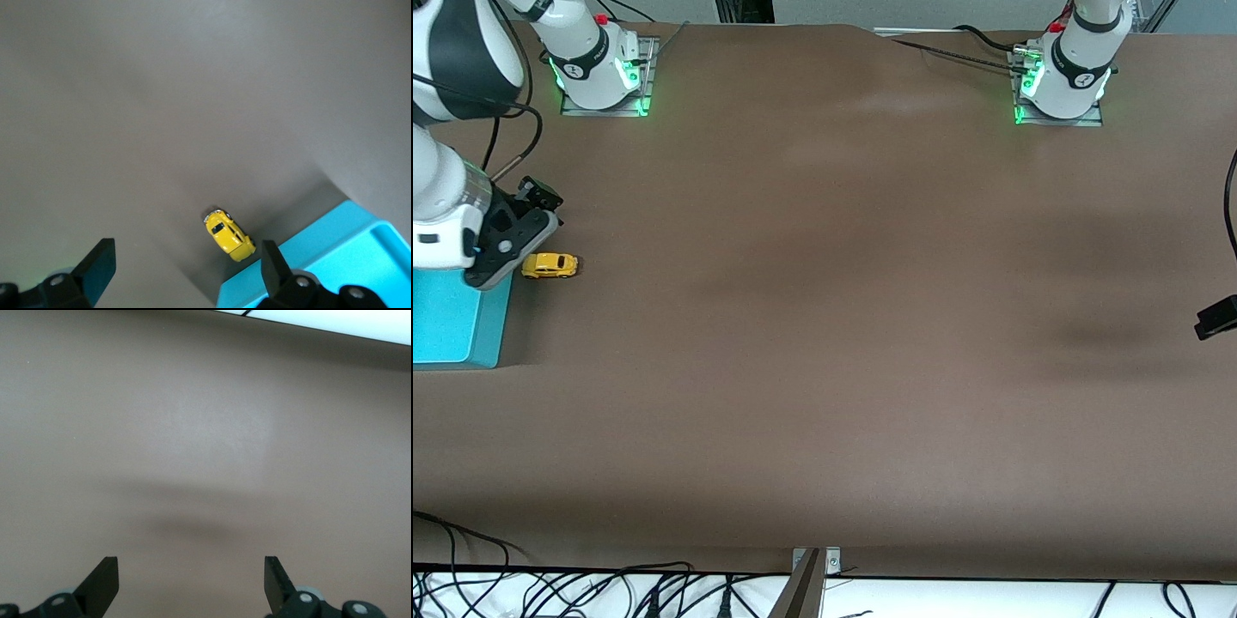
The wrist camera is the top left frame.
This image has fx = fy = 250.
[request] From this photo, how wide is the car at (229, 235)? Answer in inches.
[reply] 2.0
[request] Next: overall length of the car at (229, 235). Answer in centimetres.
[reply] 10.8
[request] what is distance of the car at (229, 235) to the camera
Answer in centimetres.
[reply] 43.1
